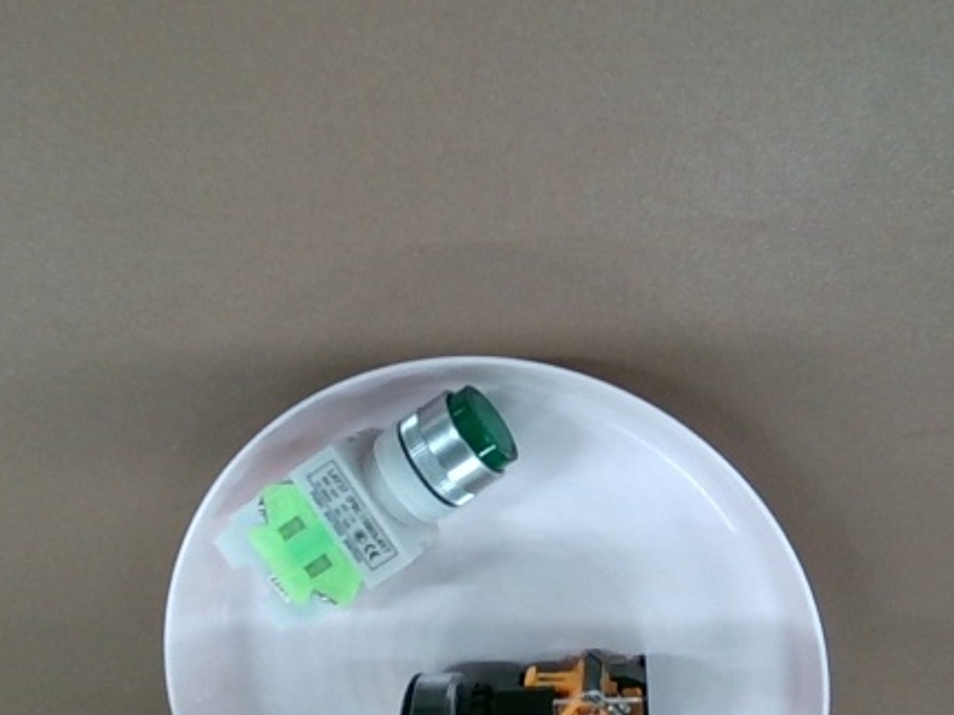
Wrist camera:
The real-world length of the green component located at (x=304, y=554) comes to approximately 1.3 in.
